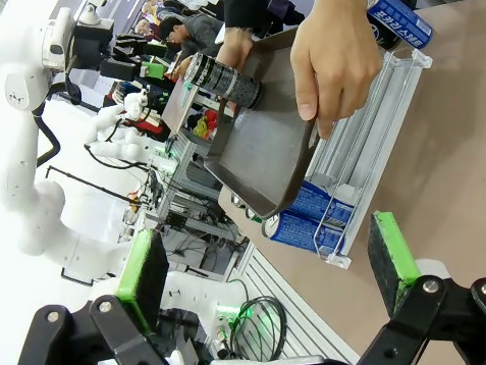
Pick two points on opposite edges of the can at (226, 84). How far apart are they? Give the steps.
True size ≈ 14.1 cm
Edge pixels: (190, 66), (257, 100)
Size in pixels = √((257 - 190)² + (100 - 66)²) = 75 px
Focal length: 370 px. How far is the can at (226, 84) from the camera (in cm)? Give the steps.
Depth = focal length · true size / size in pixels = 370 · 14.1 / 75 = 69.6 cm
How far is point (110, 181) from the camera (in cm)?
309.2
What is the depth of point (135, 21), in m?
4.14
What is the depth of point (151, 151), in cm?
276.4
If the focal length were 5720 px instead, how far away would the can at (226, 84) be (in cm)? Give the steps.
Depth = focal length · true size / size in pixels = 5720 · 14.1 / 75 = 1075.4 cm
